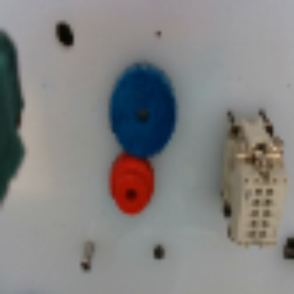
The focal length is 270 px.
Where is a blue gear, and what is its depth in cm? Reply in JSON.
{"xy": [141, 106], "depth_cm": 26.5}
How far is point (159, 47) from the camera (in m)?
0.264
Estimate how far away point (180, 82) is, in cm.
27.5
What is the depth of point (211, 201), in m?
0.324
